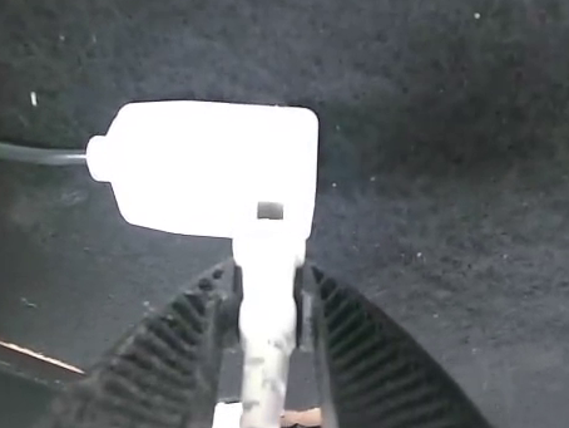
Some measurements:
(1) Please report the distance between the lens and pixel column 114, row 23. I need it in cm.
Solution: 12.4 cm.
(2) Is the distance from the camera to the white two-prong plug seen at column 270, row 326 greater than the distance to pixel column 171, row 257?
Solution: No.
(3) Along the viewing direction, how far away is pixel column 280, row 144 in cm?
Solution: 12.4 cm.
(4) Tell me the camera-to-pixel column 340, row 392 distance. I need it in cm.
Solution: 9.2 cm.
